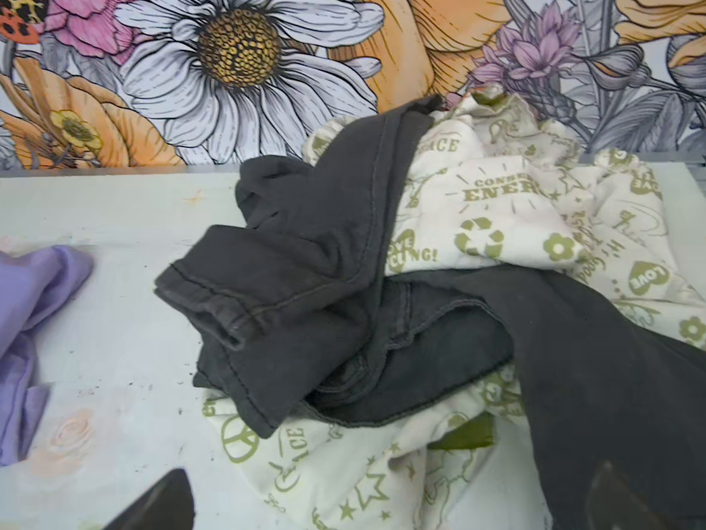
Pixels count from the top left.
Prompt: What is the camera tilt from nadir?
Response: 43 deg

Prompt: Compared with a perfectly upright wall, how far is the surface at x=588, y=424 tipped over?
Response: 43 deg

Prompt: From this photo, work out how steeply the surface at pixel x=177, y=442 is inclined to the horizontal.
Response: 0 deg

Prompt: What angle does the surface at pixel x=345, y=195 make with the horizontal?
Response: 15 deg

